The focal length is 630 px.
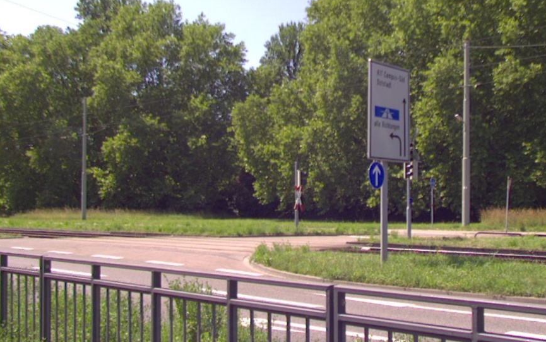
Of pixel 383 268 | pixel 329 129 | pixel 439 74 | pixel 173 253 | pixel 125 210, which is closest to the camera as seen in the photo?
pixel 383 268

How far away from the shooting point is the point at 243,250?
71.8 ft

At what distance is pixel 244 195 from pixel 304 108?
16.0m

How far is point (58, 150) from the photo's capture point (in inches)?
2589

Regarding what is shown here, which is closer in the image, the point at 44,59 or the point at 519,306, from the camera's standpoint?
the point at 519,306

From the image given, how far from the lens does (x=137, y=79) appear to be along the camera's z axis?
2616 inches

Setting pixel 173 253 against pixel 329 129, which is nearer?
pixel 173 253

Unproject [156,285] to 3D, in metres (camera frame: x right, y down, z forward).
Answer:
(-2.30, 2.21, 12.51)

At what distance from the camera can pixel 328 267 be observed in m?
13.9

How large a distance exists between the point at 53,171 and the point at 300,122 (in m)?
26.6

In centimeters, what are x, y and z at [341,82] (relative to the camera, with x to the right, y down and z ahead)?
(527, -662, 4871)

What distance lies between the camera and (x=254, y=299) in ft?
34.3

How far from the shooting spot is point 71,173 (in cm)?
6616

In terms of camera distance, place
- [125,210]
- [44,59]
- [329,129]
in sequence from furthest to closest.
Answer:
[44,59]
[125,210]
[329,129]

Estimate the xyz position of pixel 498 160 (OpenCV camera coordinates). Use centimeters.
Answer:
(1539, -68, 4263)

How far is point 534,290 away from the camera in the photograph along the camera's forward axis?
414 inches

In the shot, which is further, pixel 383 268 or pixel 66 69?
pixel 66 69

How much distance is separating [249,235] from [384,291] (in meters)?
18.0

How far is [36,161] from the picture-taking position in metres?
65.4

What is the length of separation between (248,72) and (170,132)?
39.9 ft

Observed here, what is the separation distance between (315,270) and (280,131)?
3841 centimetres

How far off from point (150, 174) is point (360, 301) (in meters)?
58.4

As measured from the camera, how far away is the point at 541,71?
42.3 meters
